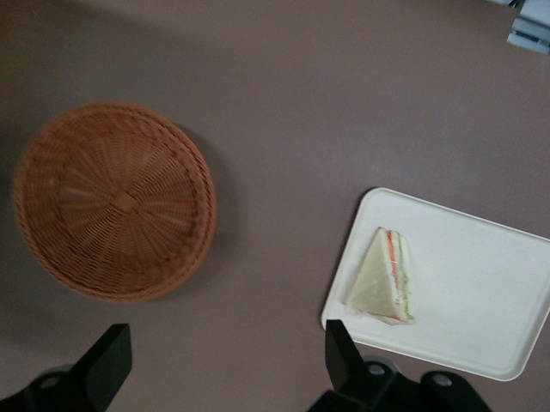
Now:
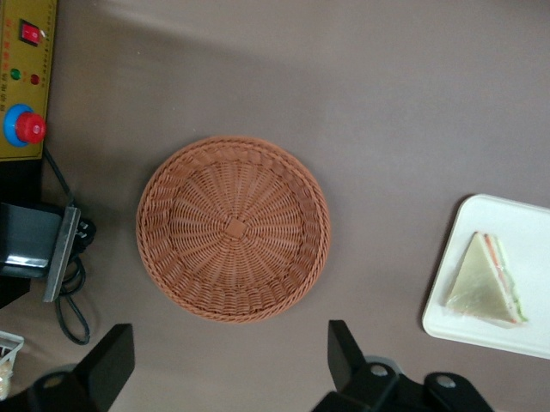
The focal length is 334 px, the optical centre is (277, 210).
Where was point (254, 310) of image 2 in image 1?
[137, 289]
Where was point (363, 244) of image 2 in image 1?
[261, 231]
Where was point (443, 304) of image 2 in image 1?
[344, 302]
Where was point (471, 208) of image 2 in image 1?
[374, 201]
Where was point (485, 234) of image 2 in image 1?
[388, 230]
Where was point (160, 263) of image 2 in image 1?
[39, 232]
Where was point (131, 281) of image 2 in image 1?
[17, 253]
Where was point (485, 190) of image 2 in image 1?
[388, 184]
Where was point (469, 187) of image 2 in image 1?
[372, 180]
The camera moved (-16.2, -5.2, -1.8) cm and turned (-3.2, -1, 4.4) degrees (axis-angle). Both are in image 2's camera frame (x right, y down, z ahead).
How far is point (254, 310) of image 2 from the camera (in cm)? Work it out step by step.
Same point in image 1: (137, 289)
Lens distortion: small
With the camera's turn undone = (137, 289) rotated by (3.2, 1, -4.4) degrees = (151, 279)
Parallax in x = 151 - 254 = -103 px
Pixels from centre = 151 - 277 = -126 px
Depth = (focal length * move right - pixels from centre * move ahead) / parallax = (334 * (-16.2) - (-126) * (-1.8)) / (-103) = (-5410.8 - 226.8) / (-103) = -5637.6 / (-103) = 54.7 cm
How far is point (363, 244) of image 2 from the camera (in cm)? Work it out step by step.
Same point in image 1: (261, 231)
Lens distortion: small
With the camera's turn undone = (261, 231) rotated by (3.2, 1, -4.4) degrees = (268, 213)
Parallax in x = 268 - 363 = -95 px
Pixels from centre = 268 - 277 = -9 px
Depth = (focal length * move right - pixels from centre * move ahead) / parallax = (334 * (-16.2) - (-9) * (-1.8)) / (-95) = (-5410.8 - 16.2) / (-95) = -5427 / (-95) = 57.1 cm
